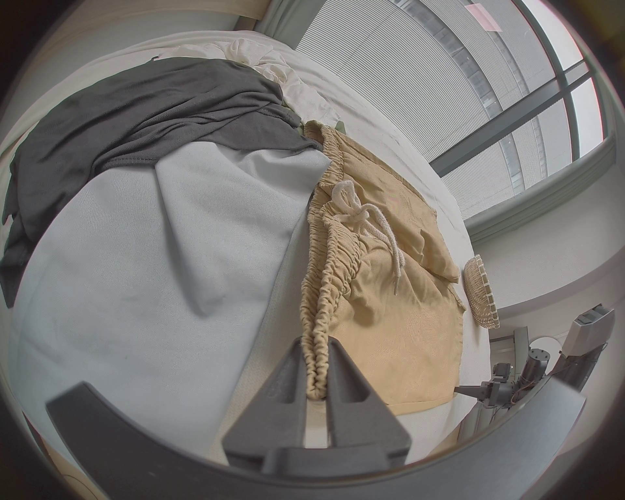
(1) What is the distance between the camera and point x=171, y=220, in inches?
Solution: 3.3 inches
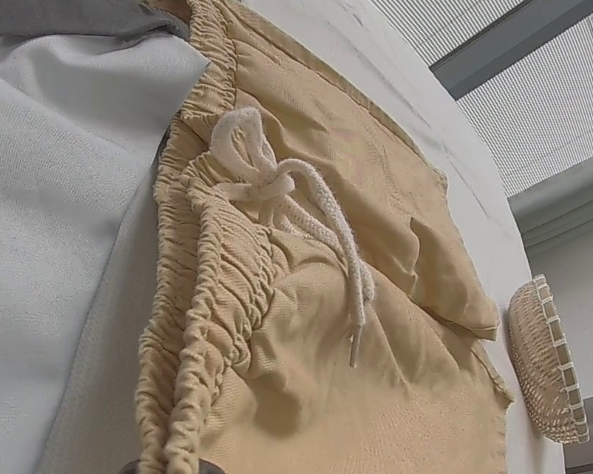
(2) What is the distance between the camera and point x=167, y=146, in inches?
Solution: 6.3 inches
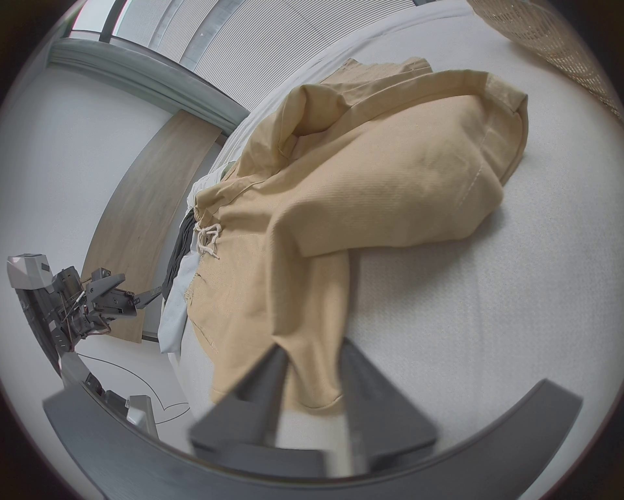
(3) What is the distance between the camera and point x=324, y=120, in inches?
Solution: 4.8 inches
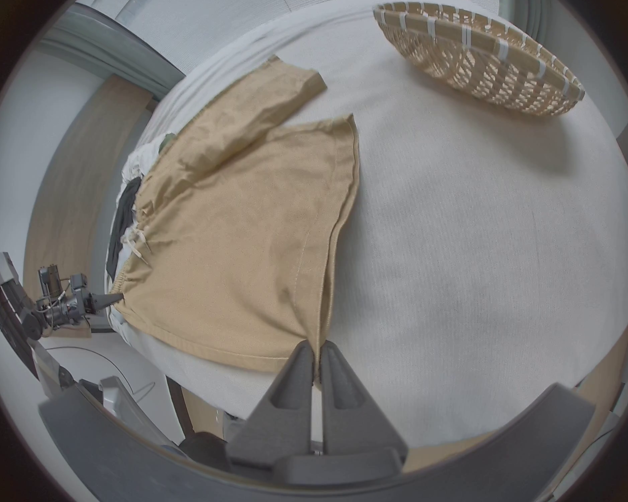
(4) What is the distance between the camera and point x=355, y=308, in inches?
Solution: 5.3 inches
